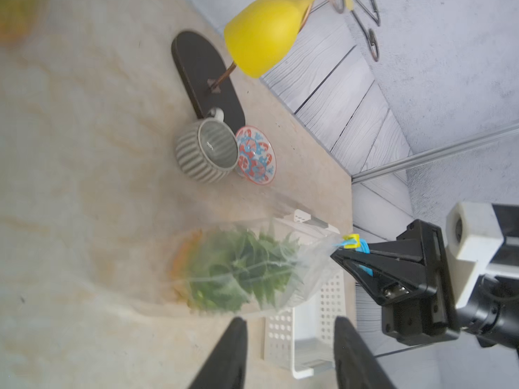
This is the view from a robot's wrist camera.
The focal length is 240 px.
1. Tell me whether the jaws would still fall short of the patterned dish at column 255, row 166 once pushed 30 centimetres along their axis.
Yes.
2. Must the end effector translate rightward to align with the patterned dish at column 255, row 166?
No.
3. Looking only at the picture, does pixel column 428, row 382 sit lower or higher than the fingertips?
Lower.
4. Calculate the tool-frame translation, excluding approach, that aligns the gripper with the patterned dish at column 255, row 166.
Left 6.0 centimetres / down 10.2 centimetres.
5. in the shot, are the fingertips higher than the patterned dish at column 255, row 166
No.
